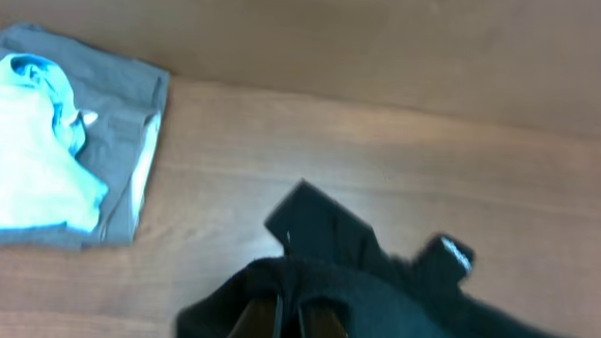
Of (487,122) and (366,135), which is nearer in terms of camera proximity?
(366,135)

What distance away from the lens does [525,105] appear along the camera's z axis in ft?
1.93

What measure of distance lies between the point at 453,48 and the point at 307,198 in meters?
0.30

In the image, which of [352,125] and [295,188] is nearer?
[295,188]

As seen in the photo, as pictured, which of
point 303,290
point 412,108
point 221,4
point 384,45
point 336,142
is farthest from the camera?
point 412,108

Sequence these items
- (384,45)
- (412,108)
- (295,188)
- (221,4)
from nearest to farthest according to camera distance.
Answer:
1. (221,4)
2. (384,45)
3. (295,188)
4. (412,108)

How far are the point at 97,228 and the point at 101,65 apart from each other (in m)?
0.23

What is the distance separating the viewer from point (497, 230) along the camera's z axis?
1.873 ft

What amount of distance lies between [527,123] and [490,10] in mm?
342

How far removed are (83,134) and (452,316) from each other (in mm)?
565

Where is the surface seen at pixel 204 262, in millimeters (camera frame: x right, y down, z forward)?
(-135, 131, 468)

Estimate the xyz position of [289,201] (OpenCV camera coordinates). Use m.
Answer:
(-0.017, 0.050, 0.521)

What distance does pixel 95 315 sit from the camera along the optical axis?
16.55 inches

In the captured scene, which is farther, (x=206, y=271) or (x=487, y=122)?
(x=487, y=122)

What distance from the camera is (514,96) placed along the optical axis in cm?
56.5

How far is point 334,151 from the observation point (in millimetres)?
568

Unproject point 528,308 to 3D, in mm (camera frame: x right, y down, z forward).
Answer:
(357, 218, 531)

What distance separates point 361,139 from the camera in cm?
58.6

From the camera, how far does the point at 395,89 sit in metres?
0.56

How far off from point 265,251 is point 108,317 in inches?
8.63

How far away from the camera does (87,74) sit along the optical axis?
455mm

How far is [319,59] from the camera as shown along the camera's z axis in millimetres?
495

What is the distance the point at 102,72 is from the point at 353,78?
0.37 meters
